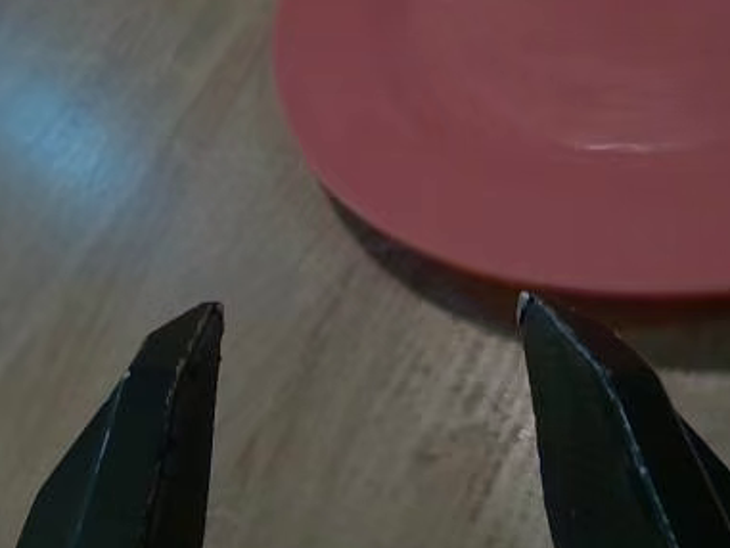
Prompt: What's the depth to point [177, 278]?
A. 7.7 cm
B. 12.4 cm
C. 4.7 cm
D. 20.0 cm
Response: D

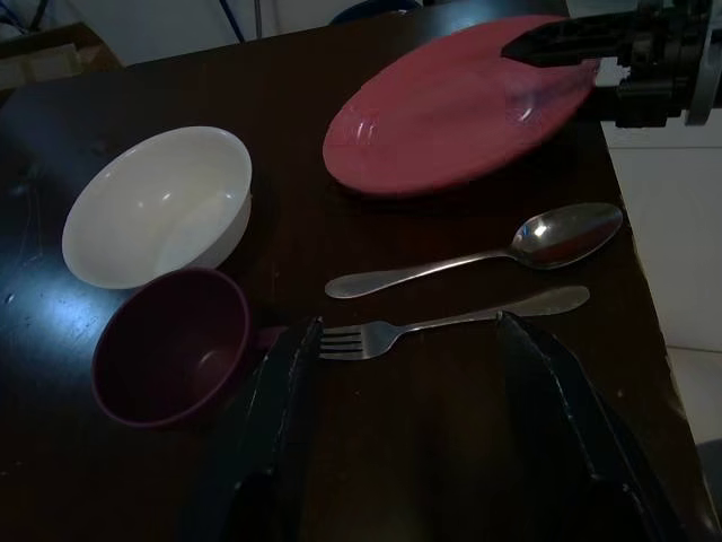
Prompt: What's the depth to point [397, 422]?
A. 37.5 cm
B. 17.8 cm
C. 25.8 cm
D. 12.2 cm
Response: C

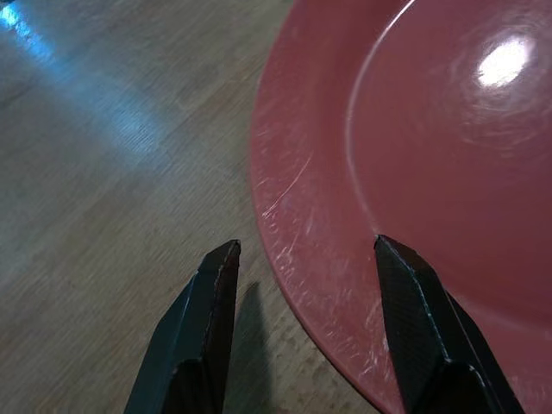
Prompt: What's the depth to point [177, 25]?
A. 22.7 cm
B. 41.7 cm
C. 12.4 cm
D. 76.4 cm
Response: A

